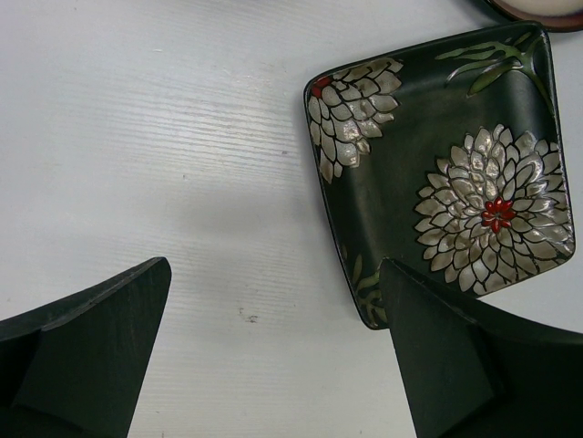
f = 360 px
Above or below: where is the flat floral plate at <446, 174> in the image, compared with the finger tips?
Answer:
In the image, the flat floral plate at <446, 174> is above the finger tips.
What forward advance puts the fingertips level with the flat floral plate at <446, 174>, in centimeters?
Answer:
The flat floral plate at <446, 174> is 12.5 cm ahead.
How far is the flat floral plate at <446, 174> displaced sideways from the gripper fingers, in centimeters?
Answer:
12.9 cm to the right.
